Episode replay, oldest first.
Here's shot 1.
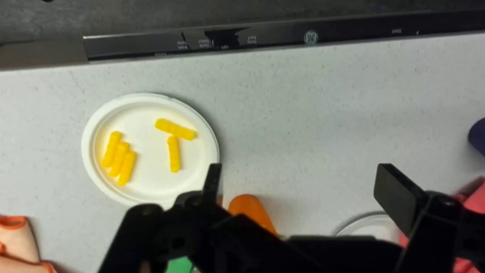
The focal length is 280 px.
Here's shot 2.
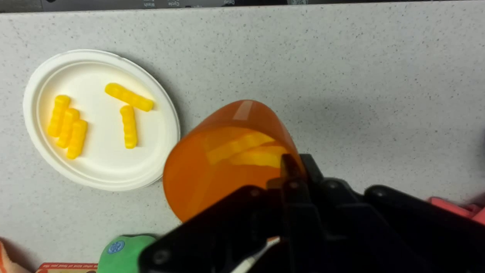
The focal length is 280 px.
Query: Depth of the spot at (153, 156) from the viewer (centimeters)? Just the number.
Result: 35.4
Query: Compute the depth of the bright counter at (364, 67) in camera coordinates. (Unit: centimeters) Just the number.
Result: 31.8
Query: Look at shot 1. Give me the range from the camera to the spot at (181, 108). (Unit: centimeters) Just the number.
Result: 35.4
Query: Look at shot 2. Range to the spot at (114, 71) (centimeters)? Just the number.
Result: 31.4
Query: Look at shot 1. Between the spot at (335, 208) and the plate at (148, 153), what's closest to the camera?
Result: plate at (148, 153)
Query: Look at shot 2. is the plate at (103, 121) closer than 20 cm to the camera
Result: No
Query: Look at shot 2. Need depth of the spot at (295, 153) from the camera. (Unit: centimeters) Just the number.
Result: 15.2
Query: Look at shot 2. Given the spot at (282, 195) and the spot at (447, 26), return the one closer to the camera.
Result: spot at (282, 195)
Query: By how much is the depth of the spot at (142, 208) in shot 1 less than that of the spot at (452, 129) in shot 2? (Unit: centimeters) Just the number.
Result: 24.3
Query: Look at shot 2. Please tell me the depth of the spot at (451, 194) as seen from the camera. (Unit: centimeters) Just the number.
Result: 38.9
